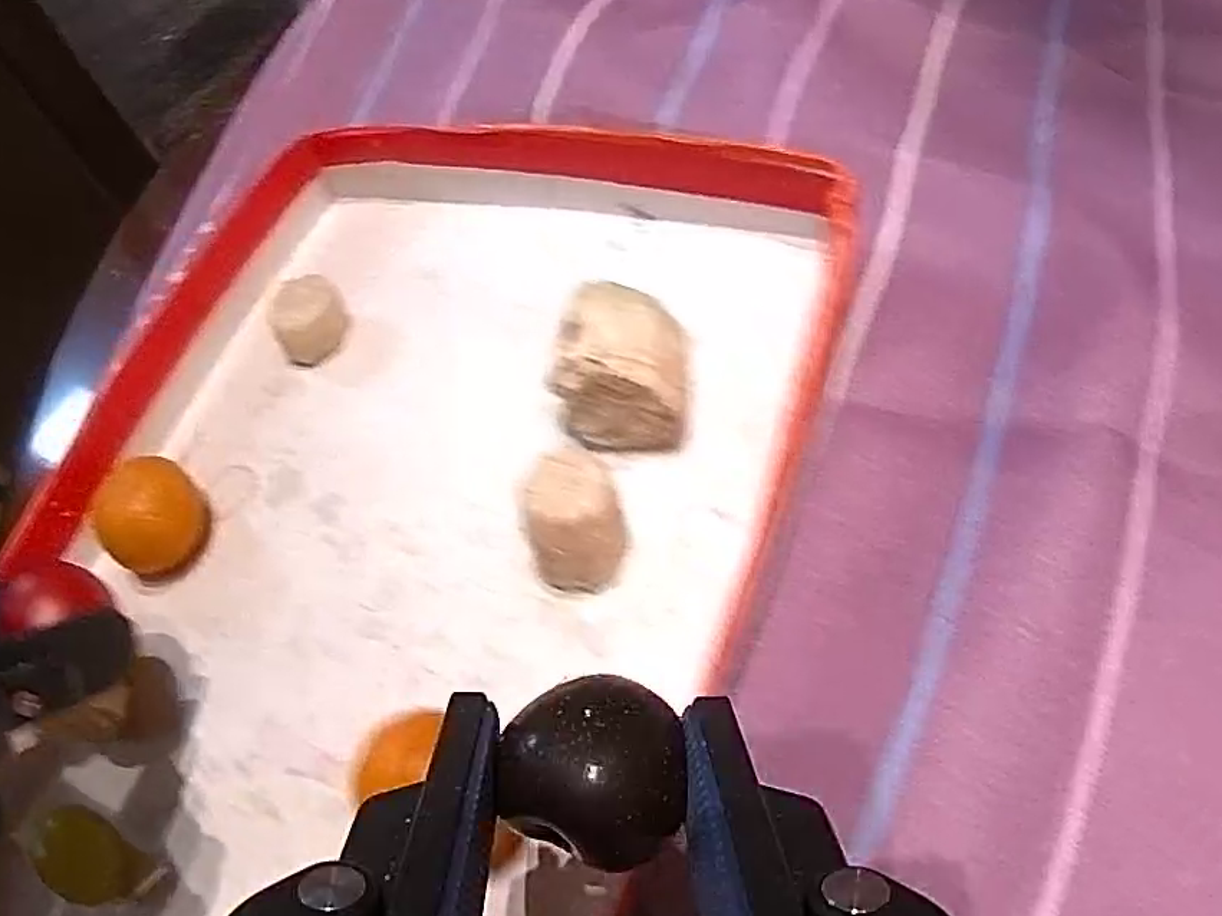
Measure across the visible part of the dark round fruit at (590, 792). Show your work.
Real size ≈ 2.5 cm
Edge pixels: (590, 676), (590, 865)
Size in pixels = 865 - 676 = 189 px
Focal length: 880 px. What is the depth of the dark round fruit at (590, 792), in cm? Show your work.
Depth = focal length × real size / size in pixels = 880 × 2.5 / 189 = 11.6 cm
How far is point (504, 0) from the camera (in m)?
0.309
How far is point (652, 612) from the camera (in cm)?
19.8
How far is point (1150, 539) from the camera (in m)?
0.173
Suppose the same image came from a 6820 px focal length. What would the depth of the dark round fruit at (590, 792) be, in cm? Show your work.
Depth = focal length × real size / size in pixels = 6820 × 2.5 / 189 = 90.2 cm
